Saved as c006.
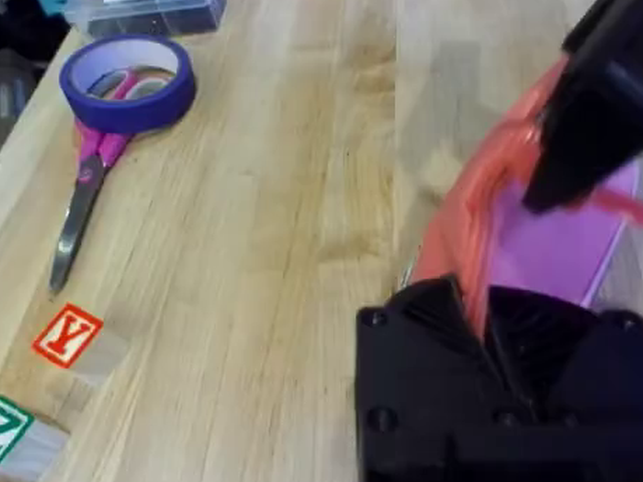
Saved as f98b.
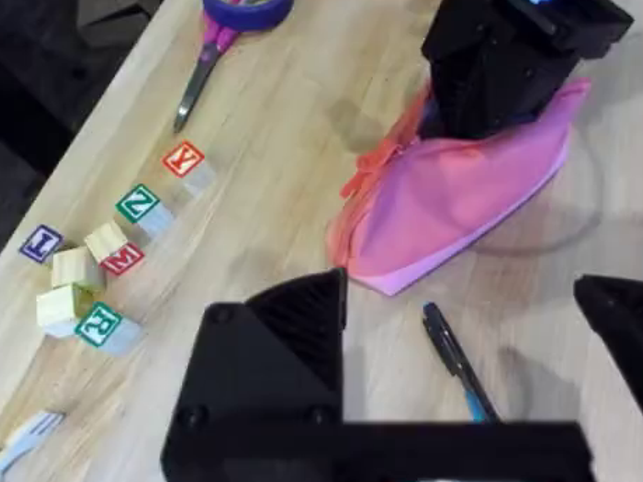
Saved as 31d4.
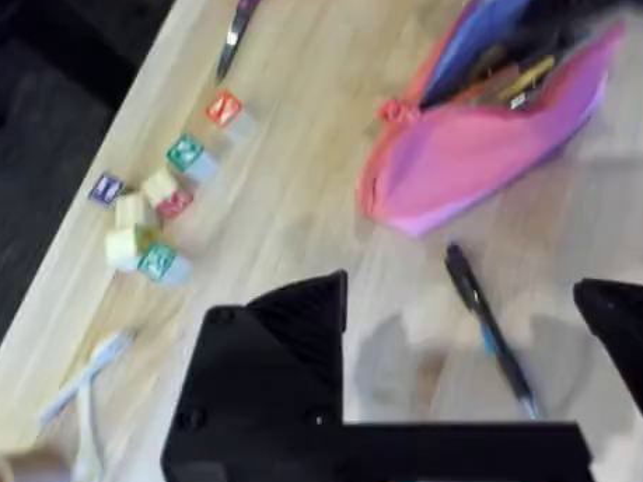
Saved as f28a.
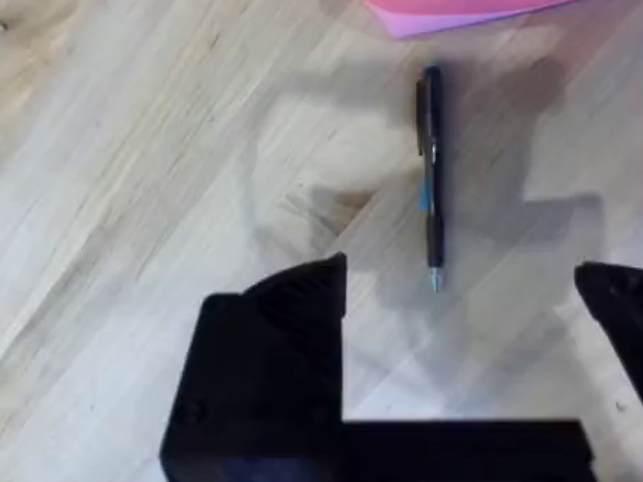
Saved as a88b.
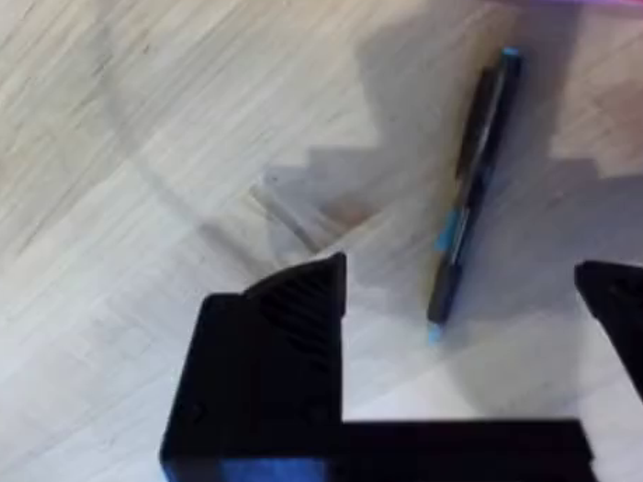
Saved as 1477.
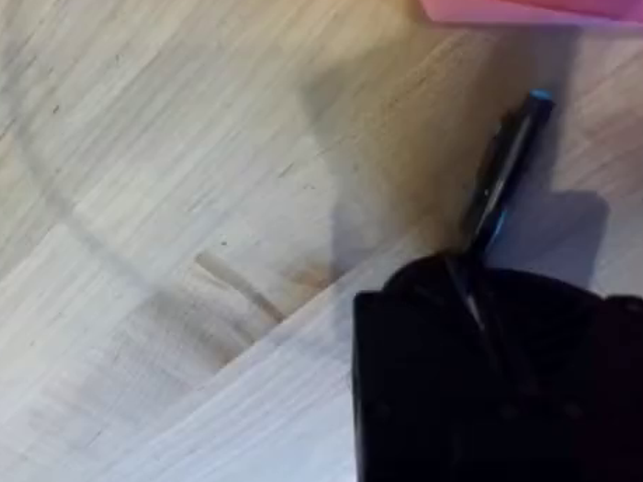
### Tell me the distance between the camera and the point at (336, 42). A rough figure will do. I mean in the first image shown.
Approx. 43cm

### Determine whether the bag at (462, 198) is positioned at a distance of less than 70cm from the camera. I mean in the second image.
Yes

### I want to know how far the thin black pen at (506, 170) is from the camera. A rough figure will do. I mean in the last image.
Approx. 19cm

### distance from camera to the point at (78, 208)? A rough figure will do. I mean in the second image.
Approx. 49cm

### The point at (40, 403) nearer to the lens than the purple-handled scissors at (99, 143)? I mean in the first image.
Yes

